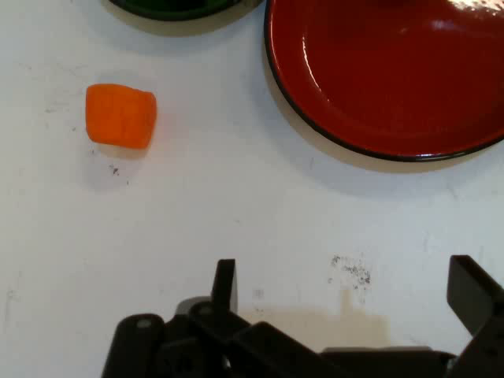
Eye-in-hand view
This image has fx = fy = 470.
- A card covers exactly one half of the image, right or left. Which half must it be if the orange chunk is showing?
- Right
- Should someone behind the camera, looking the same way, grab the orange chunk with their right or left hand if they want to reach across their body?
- Right
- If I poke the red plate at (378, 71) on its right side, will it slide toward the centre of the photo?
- Yes
